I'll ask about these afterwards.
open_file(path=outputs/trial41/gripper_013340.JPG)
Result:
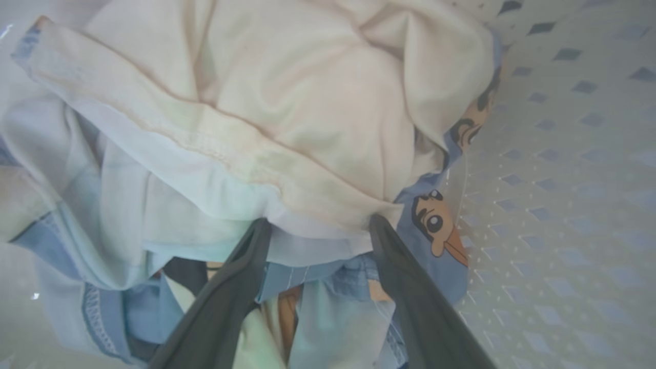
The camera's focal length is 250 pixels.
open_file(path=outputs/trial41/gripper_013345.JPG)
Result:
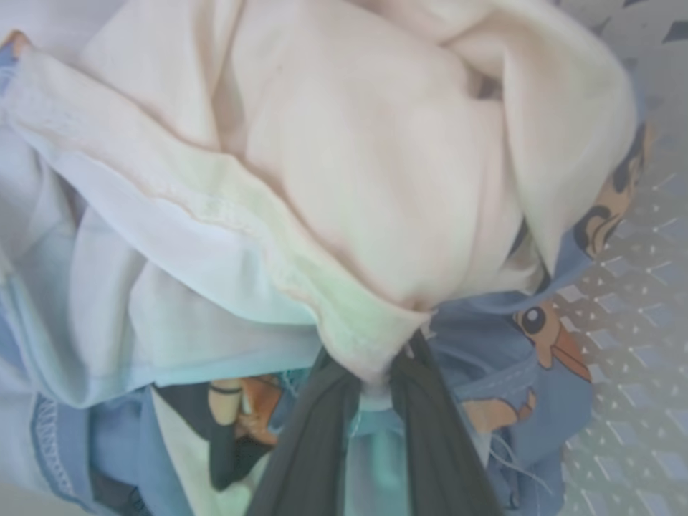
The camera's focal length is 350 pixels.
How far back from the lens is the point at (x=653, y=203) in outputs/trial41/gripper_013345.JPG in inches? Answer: The point at (x=653, y=203) in outputs/trial41/gripper_013345.JPG sits about 5.2 inches away.
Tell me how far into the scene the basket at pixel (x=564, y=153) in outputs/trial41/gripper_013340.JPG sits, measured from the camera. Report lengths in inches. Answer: Around 5.7 inches.
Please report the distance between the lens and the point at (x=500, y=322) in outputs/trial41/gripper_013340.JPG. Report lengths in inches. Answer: I'd estimate 6.6 inches.
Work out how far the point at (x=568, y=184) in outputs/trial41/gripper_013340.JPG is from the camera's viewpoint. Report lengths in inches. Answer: The camera is 5.9 inches from the point at (x=568, y=184) in outputs/trial41/gripper_013340.JPG.
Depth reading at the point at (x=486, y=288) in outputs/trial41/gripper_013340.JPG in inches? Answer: It's about 6.6 inches away.
